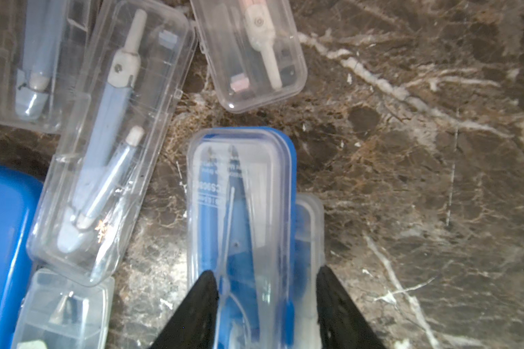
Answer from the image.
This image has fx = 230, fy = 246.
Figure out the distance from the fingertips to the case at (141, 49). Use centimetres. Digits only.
12.2
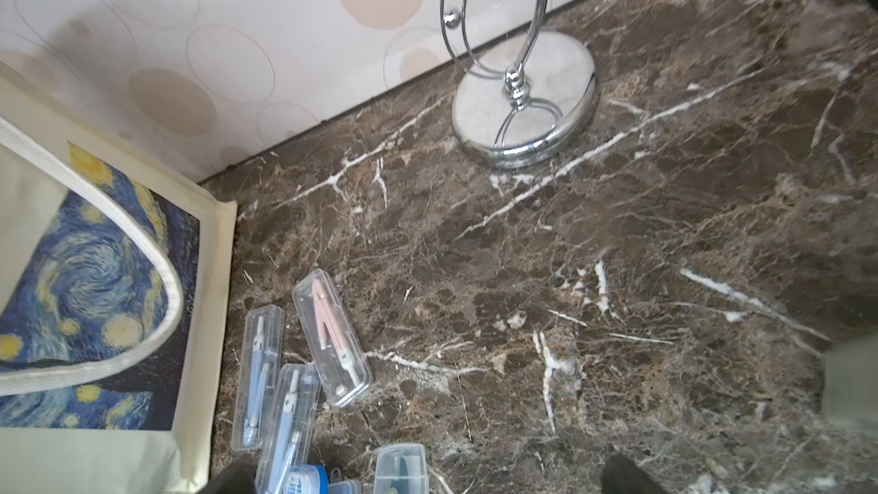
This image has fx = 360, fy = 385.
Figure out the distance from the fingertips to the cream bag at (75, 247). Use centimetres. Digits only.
35.4
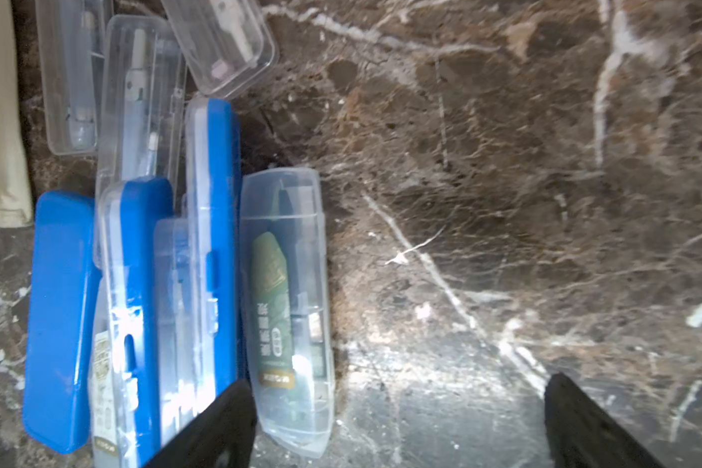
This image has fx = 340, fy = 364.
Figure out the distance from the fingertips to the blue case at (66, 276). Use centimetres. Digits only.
23.5
